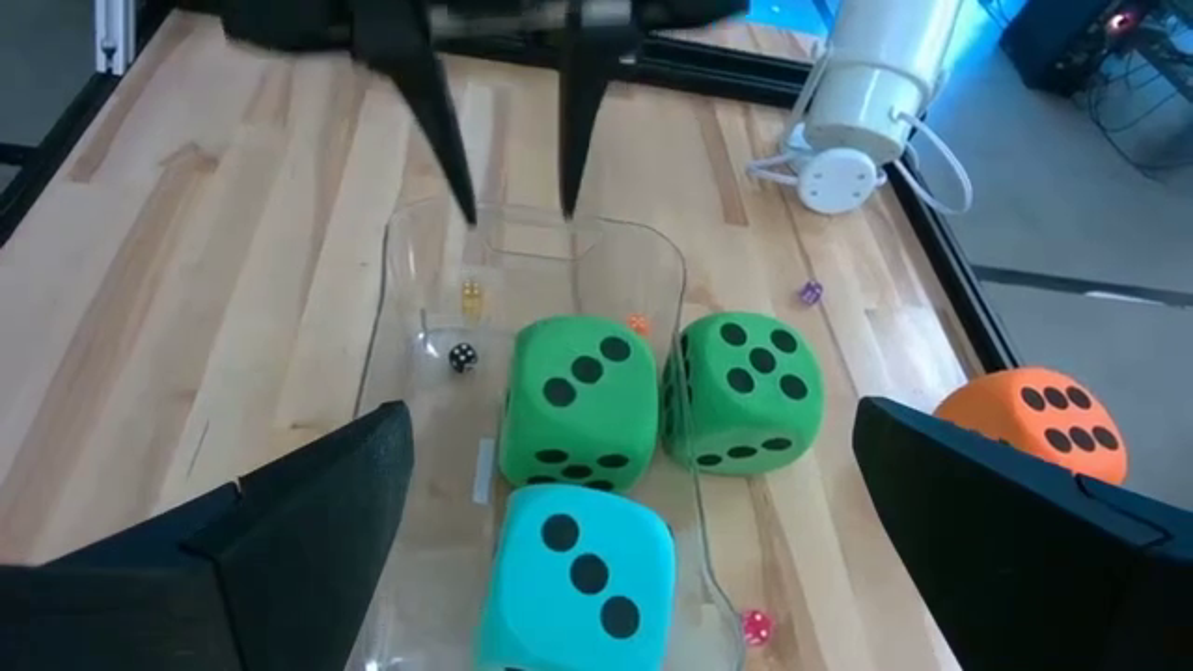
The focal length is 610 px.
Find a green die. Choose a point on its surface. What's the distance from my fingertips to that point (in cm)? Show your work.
Where the fingertips would meet: pixel (651, 439), depth ≈ 10.9 cm
Green die: pixel (582, 401), depth ≈ 31.1 cm
Forward = object depth - fingertip depth = 31.1 - 10.9 = 20.2 cm
Right of the fingertips ≈ -1.6 cm
Down from the fingertips ≈ 1.5 cm
Total distance = sqrt(forward^2 + right^2 + down^2) = sqrt(20.2^2 + (-1.6)^2 + 1.5^2) = 20.3 cm
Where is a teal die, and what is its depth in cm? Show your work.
Position in the image: (582, 586)
Edges: (493, 577), (675, 577)
Apparent size = 675 - 493 = 182 px
Actual size ≈ 8.0 cm
Depth = focal length * actual size / apparent size = 610 * 8.0 / 182 = 26.8 cm
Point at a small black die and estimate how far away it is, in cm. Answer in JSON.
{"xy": [461, 356], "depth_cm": 39.1}
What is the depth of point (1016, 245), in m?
2.25
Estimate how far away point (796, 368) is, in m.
0.36
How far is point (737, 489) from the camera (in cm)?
39.4
